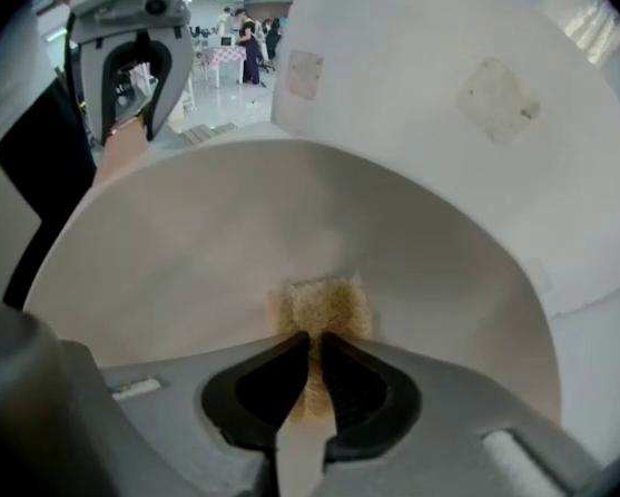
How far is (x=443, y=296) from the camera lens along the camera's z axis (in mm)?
129

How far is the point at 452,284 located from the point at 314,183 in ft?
0.55

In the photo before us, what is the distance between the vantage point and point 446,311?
0.411ft

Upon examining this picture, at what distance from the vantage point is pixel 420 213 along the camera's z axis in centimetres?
15.4

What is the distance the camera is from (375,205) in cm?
15.4

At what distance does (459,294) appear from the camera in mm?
129

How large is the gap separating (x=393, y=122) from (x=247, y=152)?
14.9cm

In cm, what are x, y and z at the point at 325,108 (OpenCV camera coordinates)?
(1.8, -17.4, 17.3)

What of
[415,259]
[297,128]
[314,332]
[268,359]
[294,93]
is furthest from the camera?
[297,128]

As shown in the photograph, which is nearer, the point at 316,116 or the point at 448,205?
the point at 448,205

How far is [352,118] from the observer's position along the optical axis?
162 mm

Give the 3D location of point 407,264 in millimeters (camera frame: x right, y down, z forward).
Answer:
(88, 15, 138)

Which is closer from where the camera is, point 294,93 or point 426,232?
point 426,232

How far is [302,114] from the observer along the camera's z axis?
0.20 metres

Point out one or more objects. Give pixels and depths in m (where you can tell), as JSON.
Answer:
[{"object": "small yellow-brown sponge", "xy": [322, 309], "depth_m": 0.116}, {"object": "large white panel", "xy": [462, 97]}, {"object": "pan", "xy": [238, 242]}]

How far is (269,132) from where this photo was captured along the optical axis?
0.16 m

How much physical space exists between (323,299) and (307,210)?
0.07 m

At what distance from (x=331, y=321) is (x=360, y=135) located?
0.20 meters
